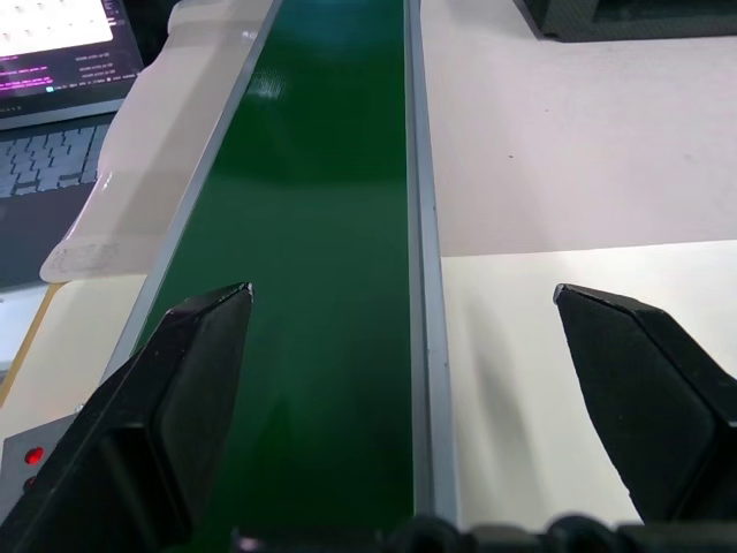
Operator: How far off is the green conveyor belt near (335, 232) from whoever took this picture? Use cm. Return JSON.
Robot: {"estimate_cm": 14.2}
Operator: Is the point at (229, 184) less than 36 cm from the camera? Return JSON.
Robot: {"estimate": true}
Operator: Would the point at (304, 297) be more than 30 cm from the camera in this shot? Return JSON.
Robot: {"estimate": false}
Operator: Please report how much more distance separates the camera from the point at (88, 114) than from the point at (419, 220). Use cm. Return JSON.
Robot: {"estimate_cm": 27.0}
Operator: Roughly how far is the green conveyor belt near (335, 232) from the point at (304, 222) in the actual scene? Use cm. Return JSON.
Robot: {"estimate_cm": 1.1}
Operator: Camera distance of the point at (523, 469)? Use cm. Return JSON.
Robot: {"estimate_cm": 16.2}
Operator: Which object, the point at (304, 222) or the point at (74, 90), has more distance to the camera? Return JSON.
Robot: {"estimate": "point at (74, 90)"}
